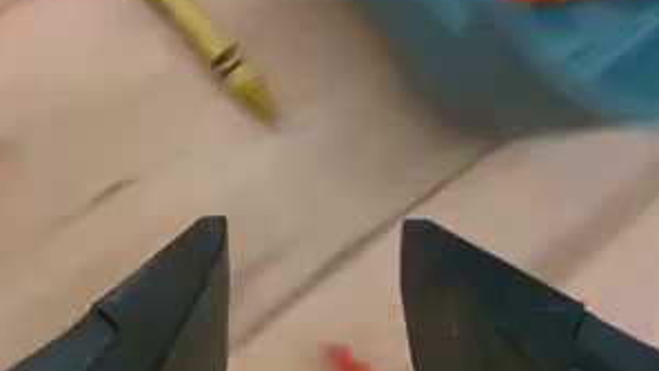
> What distance separates the spot at pixel (382,338) from the camera, in cm?
21.5cm
> Compute the depth of the lone yellow crayon at (171,3) in camera coordinates. In cm, please.
21.1cm
> Need to know if the spot at pixel (9,363) is further from the camera than the spot at pixel (586,96). Answer yes or no.
Yes
> How far from the camera would you say the spot at pixel (49,169) is, in cm?
19.9cm
